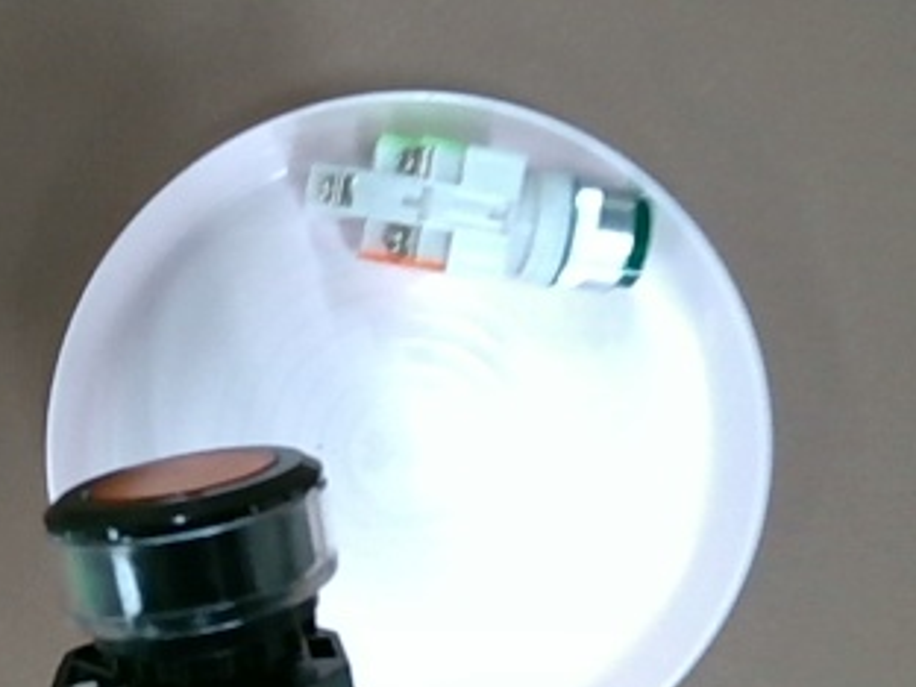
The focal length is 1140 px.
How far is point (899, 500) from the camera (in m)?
0.312
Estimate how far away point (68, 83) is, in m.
0.291
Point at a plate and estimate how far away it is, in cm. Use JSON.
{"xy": [547, 456], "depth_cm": 30.6}
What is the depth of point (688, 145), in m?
0.296
